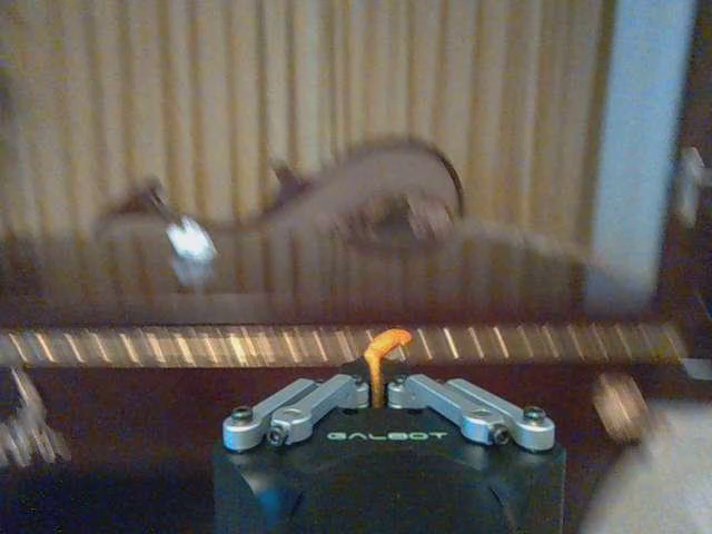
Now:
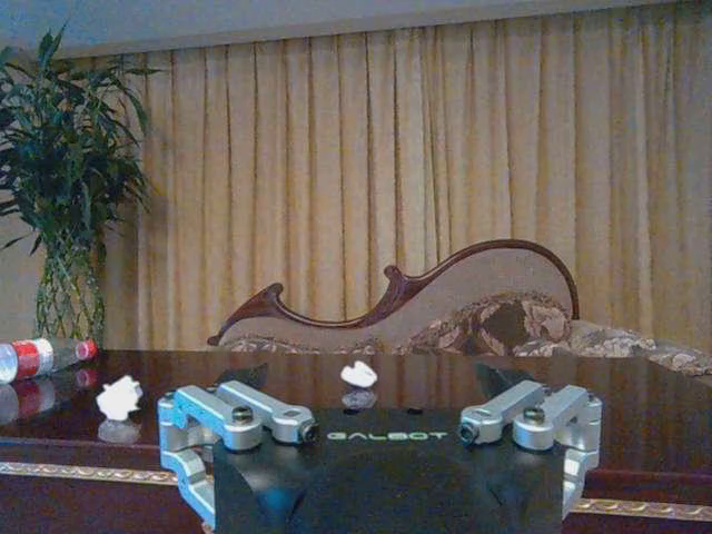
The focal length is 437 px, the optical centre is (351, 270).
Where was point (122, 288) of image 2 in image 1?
out of view
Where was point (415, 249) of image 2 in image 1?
[309, 145]
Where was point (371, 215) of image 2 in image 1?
[261, 106]
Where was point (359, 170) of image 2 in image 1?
[247, 53]
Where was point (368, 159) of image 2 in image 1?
[257, 40]
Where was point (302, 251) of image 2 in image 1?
[184, 145]
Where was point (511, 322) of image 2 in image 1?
[397, 216]
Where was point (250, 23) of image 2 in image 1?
out of view
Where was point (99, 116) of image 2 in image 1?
out of view
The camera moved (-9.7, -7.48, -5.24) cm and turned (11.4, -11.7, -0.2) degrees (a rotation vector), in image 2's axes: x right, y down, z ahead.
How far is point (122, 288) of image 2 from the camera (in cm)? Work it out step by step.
Match in image 1: out of view, so can't triangulate
Depth by eye ~ 277.1 cm
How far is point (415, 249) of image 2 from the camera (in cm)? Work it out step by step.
Match in image 1: (309, 145)
Lens distortion: small
Without the rotation = (309, 145) rotated by (-11.4, 11.7, 0.2) degrees = (399, 235)
Shift in x = 399 - 415 = -16 px
Pixels from centre = 399 - 351 = 48 px
Depth = (focal length * move right - pixels from centre * move ahead) / shift = (437 * (-9.7) - 48 * (-5.24)) / (-16) = (-4238.9 - (-251.52)) / (-16) = -3987.38 / (-16) = 249.2 cm
